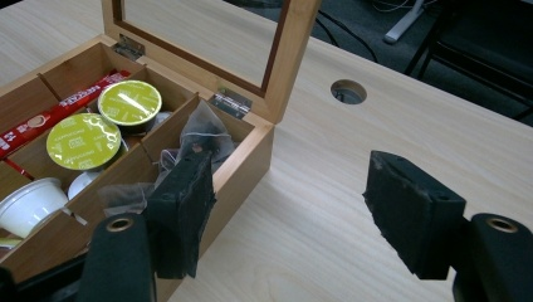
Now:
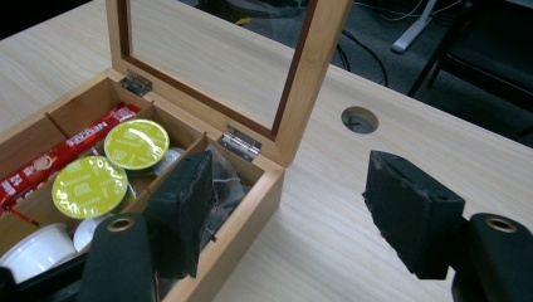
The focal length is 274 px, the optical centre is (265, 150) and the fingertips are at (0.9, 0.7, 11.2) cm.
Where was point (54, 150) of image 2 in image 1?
[47, 110]
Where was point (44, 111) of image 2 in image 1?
[37, 72]
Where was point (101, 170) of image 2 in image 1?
[94, 127]
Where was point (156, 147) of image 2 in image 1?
[149, 106]
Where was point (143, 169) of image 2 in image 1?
[136, 125]
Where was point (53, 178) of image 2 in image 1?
[47, 133]
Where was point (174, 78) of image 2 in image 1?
[166, 42]
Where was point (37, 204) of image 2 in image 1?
[31, 156]
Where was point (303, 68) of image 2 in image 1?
[291, 20]
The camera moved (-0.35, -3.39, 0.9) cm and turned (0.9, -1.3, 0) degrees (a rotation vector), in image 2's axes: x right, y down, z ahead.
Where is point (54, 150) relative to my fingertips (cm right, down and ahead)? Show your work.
Match in image 1: (47, 110)
Lens distortion: small
Without the rotation = (47, 110) rotated by (-0.9, 1.3, 0) degrees = (57, 115)
Disparity in y = 115 - 150 = -35 px
Pixels from centre = 115 - 150 = -35 px
Depth = (focal length * move down - pixels from centre * move ahead) / disparity = (274 * (-3.39) - (-35) * 0.9) / (-35) = (-928.86 - (-31.5)) / (-35) = -897.36 / (-35) = 25.6 cm
Right of the camera ~ -19.9 cm
Down from the camera ~ 0.0 cm
Offset = (right, down, depth) - fingertips = (-19.9, 0.0, 25.6) - (0.9, 0.7, 11.2) = (-20.8, -0.7, 14.4) cm
Would closing now pinch that exact spot? no
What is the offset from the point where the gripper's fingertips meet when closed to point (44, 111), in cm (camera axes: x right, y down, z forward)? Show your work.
Match in image 1: (37, 72)
Lens distortion: small
Without the rotation = (37, 72) rotated by (-0.9, 1.3, 0) degrees = (48, 78)
Disparity in y = 78 - 111 = -33 px
Pixels from centre = 78 - 150 = -72 px
Depth = (focal length * move down - pixels from centre * move ahead) / disparity = (274 * (-3.39) - (-72) * 0.9) / (-33) = (-928.86 - (-64.8)) / (-33) = -864.06 / (-33) = 26.2 cm
Right of the camera ~ -21.4 cm
Down from the camera ~ -3.8 cm
Offset = (right, down, depth) - fingertips = (-21.4, -3.8, 26.2) - (0.9, 0.7, 11.2) = (-22.3, -4.5, 15.0) cm
Would closing now pinch that exact spot? no
